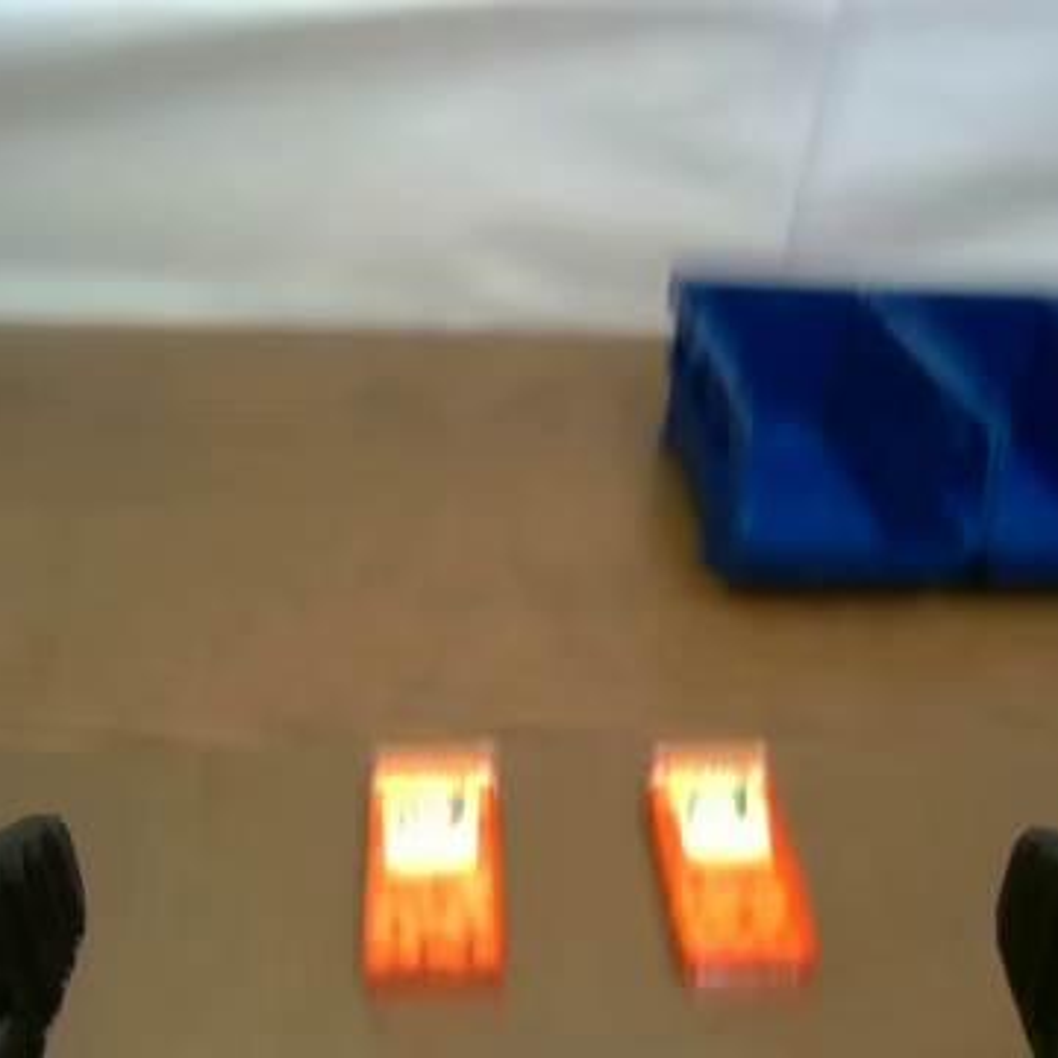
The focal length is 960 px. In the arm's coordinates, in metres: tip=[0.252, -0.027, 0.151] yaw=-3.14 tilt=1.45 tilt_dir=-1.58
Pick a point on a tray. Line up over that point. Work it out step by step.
Tray: at (1053, 439)
Spot straight below the gripper: below the image
Error right in the image ~ 0.241 m
Error up in the image ~ 0.356 m
Image right, in the arm's axes = (cos(yaw), sin(yaw)) = (cos(-3.14), sin(-3.14)) = (-1.000, -0.002)
Image up, in the arm's axes = (-sin(yaw), cos(yaw)) = (0.002, -1.000)
Move = error right * image right + error up * image up = 0.241 * (-1.000, -0.002) + 0.356 * (0.002, -1.000) = (-0.240, -0.356) m
Target = tip + move = (0.252, -0.027) + (-0.240, -0.356) = (0.012, -0.383) m
Length of the move = sqrt((-0.240)**2 + (-0.356)**2) = 0.429 m
Lined up to begin with (within 0.02 m)? 0.429 >= 0.02, so no
